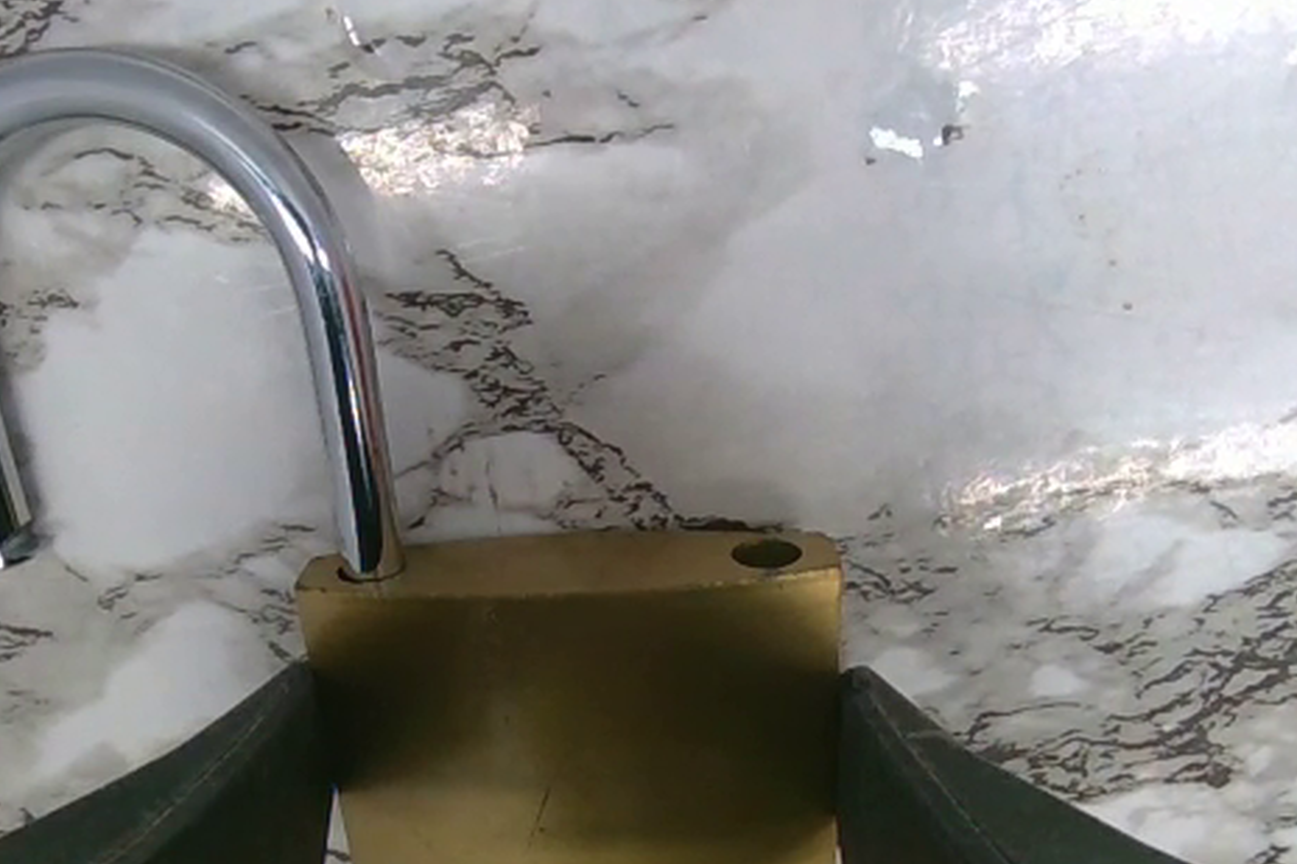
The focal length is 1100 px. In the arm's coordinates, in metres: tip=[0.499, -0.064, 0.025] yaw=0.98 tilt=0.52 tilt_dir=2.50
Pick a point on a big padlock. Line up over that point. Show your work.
Big padlock: pixel (588, 717)
Where the gripper would land: (589, 688)
Gap right in the image: about 0.000 m
Gap up in the image: about 0.002 m
Image right, in the arm's axes = (cos(yaw), sin(yaw)) = (cos(0.98), sin(0.98)) = (0.557, 0.830)
Image up, in the arm's axes = (-sin(yaw), cos(yaw)) = (-0.830, 0.557)
Move = gap right * image right + gap up * image up = 0.000 * (0.557, 0.830) + 0.002 * (-0.830, 0.557) = (-0.002, 0.001) m
Goal = tip + move = (0.499, -0.064) + (-0.002, 0.001) = (0.497, -0.063) m
Length of the move = sqrt((-0.002)^2 + 0.001^2) = 0.002 m
Lined up before the move (within 0.02 m)? 0.002 < 0.02, so yes
